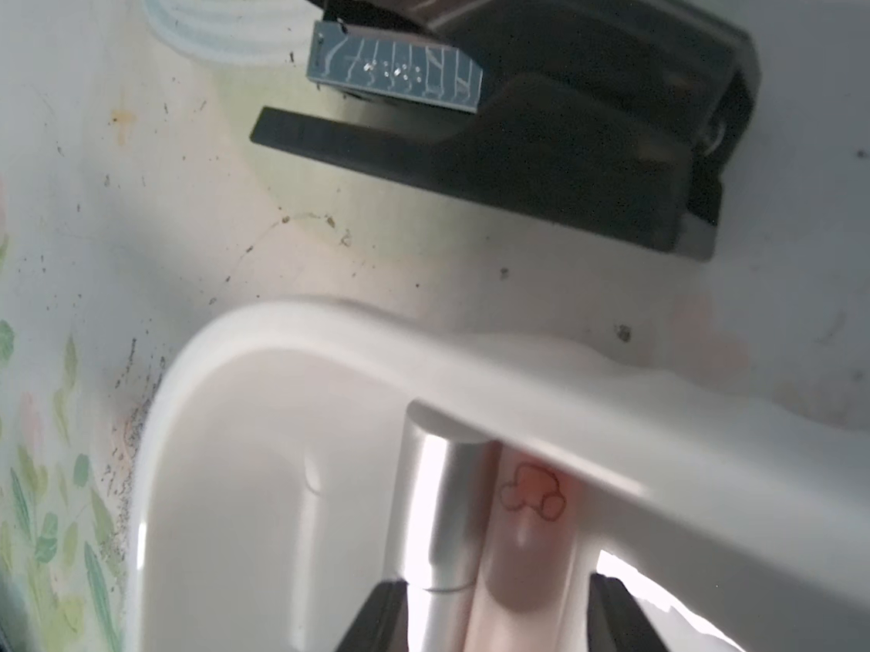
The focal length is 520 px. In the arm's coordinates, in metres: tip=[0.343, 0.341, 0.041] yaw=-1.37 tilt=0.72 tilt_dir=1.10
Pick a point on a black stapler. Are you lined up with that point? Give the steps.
Black stapler: pixel (603, 83)
Where the gripper would land if it went straight down: (494, 592)
Gap right in the picture ≈ 0.020 m
Gap up in the picture ≈ 0.084 m
Picture right, in the arm's axes = (cos(yaw), sin(yaw)) = (cos(-1.37), sin(-1.37)) = (0.199, -0.980)
Picture up, in the arm's axes = (-sin(yaw), cos(yaw)) = (0.980, 0.199)
Move = gap right × picture right + gap up × picture up = 0.020 × (0.199, -0.980) + 0.084 × (0.980, 0.199) = (0.086, -0.003) m
Target = tip + move = (0.343, 0.341) + (0.086, -0.003) = (0.429, 0.338) m
Distance to move = √(0.086² + (-0.003)²) = 0.086 m
Lined up (within 0.02 m)? 0.086 ≥ 0.02, so no
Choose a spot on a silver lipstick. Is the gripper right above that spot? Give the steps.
Silver lipstick: pixel (449, 555)
Where the gripper would land if it went straight down: (494, 592)
Gap right in the picture ≈ -0.007 m
Gap up in the picture ≈ 0.006 m
Picture right, in the arm's axes = (cos(yaw), sin(yaw)) = (cos(-1.37), sin(-1.37)) = (0.199, -0.980)
Picture up, in the arm's axes = (-sin(yaw), cos(yaw)) = (0.980, 0.199)
Move = gap right × picture right + gap up × picture up = -0.007 × (0.199, -0.980) + 0.006 × (0.980, 0.199) = (0.004, 0.008) m
Target = tip + move = (0.343, 0.341) + (0.004, 0.008) = (0.347, 0.349) m
Distance to move = √(0.004² + 0.008²) = 0.009 m
Lined up (within 0.02 m)? 0.009 < 0.02, so yes
